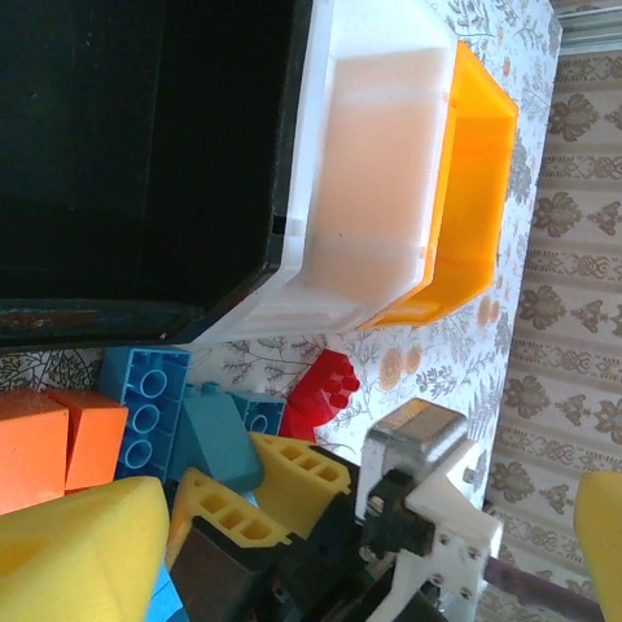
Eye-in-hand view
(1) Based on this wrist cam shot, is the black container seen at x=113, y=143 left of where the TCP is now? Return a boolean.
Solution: True
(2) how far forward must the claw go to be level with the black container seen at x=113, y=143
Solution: About 14.9 centimeters
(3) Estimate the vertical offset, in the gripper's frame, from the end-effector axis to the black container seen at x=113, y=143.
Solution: 4.4 centimeters up
